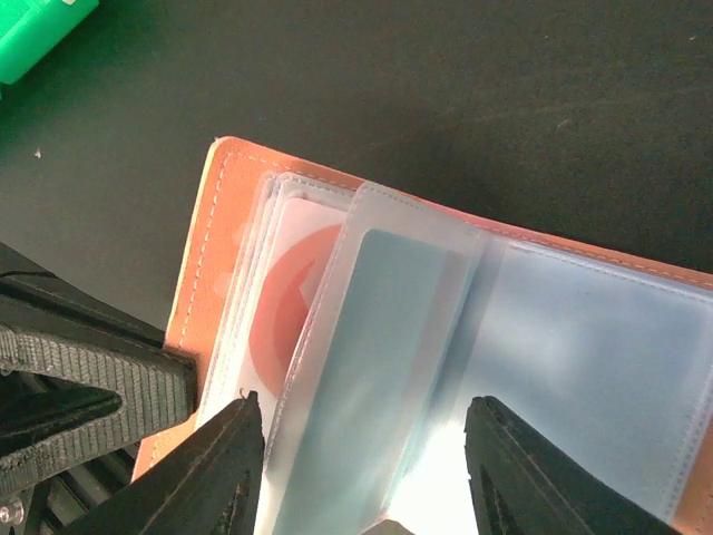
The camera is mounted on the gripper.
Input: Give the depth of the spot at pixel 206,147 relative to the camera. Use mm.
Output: about 199 mm
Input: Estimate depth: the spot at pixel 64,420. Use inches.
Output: about 4.3 in
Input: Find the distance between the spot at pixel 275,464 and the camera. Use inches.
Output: about 3.7 in
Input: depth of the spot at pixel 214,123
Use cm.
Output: about 19.7 cm
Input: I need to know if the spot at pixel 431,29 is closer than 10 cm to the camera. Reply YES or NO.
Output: NO
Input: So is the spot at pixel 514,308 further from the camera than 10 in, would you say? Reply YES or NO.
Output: NO
